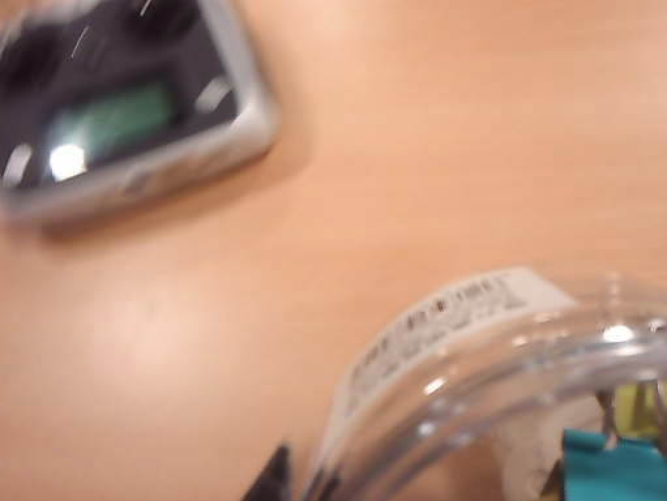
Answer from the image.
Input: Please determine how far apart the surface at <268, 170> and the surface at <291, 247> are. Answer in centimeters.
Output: 5.8 cm
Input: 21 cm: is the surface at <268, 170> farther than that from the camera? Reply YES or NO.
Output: YES
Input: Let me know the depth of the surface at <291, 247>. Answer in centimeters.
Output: 33.0 cm
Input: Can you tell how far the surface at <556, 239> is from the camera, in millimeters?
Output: 299 mm
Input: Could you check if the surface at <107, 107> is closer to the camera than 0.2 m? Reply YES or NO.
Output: NO
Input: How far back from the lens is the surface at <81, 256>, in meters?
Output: 0.357 m
